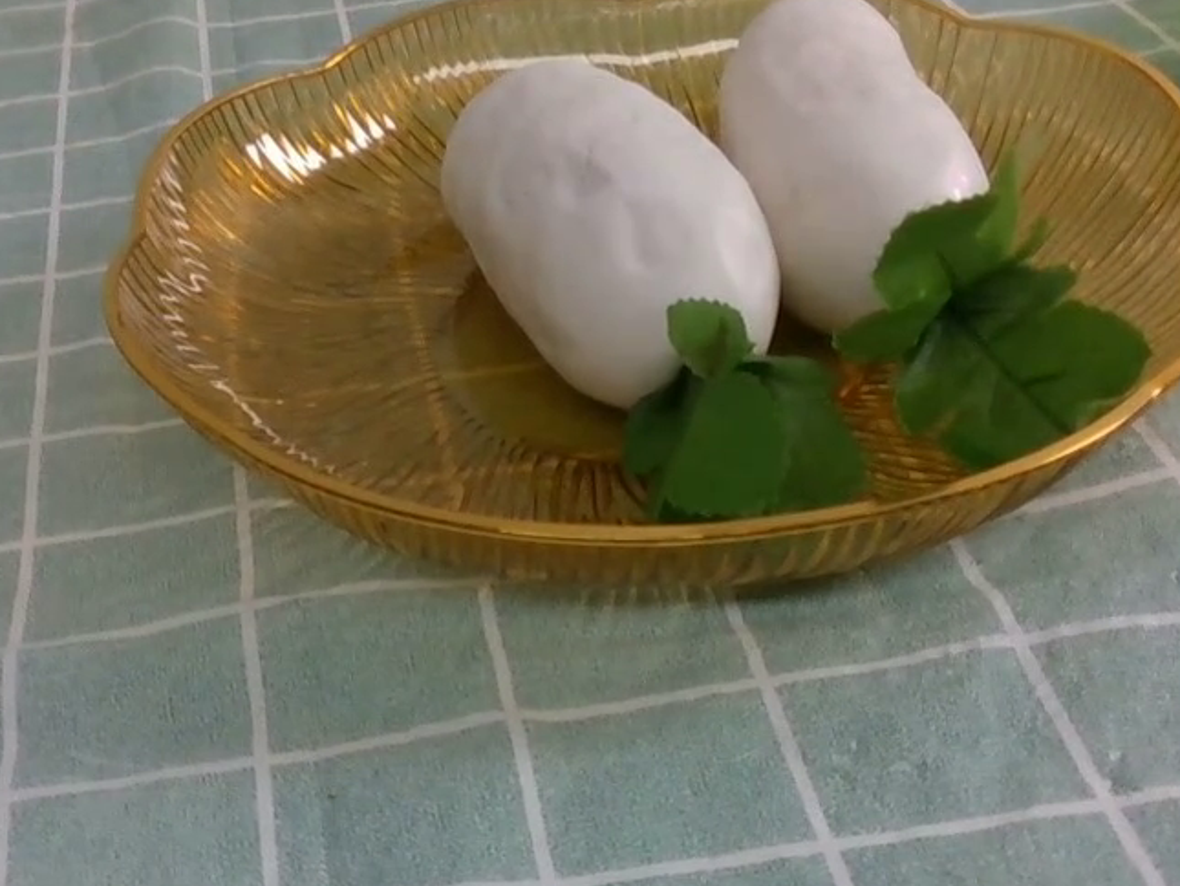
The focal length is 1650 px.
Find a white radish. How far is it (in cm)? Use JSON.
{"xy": [608, 220], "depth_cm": 34.3}
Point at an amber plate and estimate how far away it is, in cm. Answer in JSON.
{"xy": [308, 321], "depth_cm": 41.0}
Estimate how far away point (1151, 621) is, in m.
0.307
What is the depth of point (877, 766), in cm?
28.8
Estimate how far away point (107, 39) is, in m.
0.564
